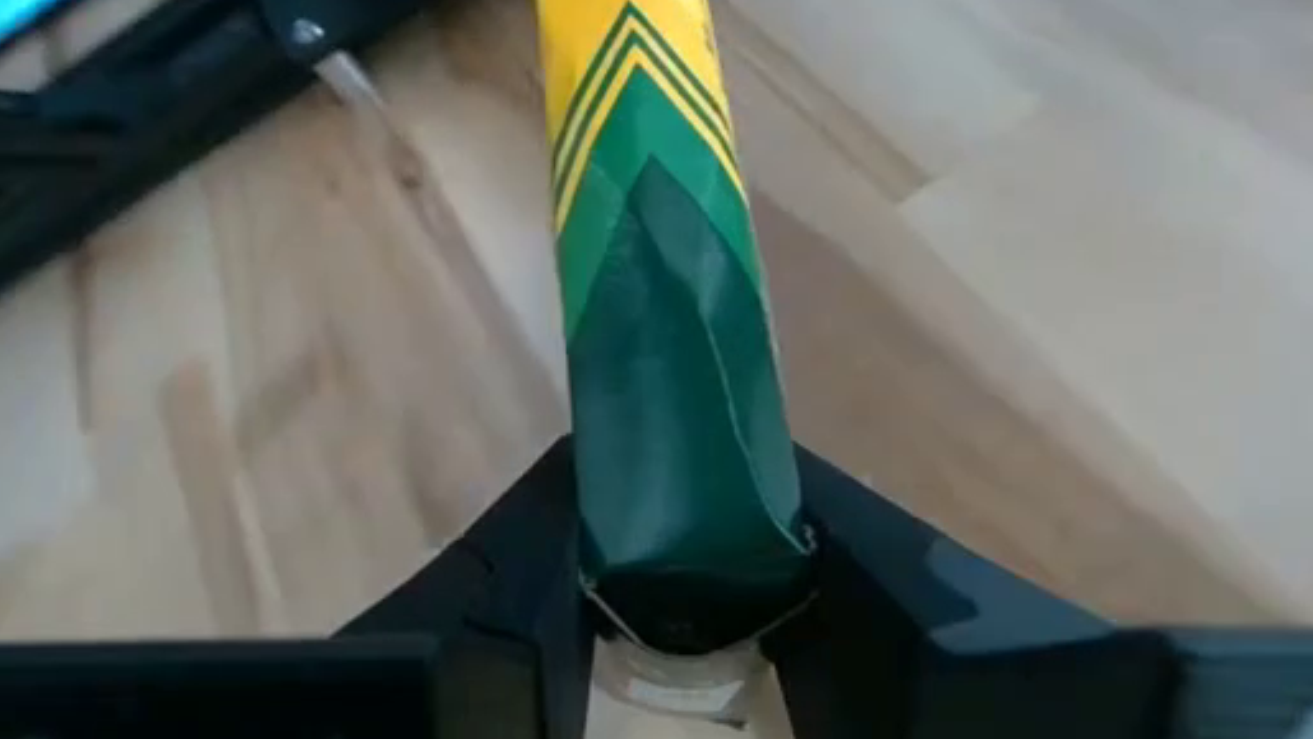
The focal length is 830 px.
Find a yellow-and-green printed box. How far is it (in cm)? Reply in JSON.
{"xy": [638, 146], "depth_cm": 9.2}
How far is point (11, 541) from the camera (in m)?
0.233
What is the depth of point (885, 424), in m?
0.166
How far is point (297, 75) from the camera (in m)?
0.281
